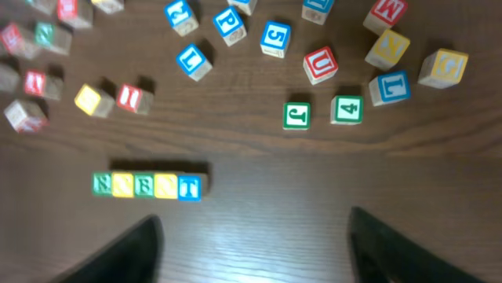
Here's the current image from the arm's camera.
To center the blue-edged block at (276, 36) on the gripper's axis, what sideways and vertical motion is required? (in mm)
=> It's 32 mm right and 58 mm up in the gripper's frame.
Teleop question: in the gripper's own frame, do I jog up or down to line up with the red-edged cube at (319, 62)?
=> For pointing at the red-edged cube at (319, 62), the required vertical shift in the tool frame is up.
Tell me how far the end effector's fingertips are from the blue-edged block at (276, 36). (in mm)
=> 263 mm, roughly.
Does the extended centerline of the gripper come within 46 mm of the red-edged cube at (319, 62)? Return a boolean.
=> False
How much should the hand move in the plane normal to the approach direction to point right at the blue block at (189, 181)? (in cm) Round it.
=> In gripper coordinates, pointing the fingers straight at the blue block at (189, 181) calls for a shift of 7 cm left and 11 cm down.
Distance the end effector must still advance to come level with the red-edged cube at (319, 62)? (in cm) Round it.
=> 23 cm from the fingertips.
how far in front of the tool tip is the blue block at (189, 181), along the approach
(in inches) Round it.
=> That'd be 8 in.
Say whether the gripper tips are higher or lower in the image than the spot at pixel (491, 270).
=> The gripper tips are higher in the image.
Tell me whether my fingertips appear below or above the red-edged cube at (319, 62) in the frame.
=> The fingertips appear below the red-edged cube at (319, 62) in the frame.
